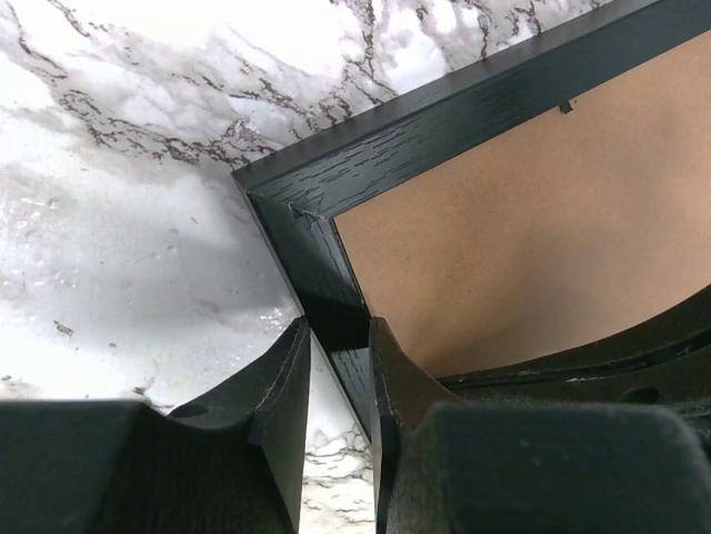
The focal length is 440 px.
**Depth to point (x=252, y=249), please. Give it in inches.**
5.8 inches

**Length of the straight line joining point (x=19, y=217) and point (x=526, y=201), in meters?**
0.162 meters

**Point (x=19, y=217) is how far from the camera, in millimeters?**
117 millimeters

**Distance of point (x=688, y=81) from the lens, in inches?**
6.8 inches

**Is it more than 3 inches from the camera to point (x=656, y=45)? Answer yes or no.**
Yes

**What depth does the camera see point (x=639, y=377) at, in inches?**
4.8 inches

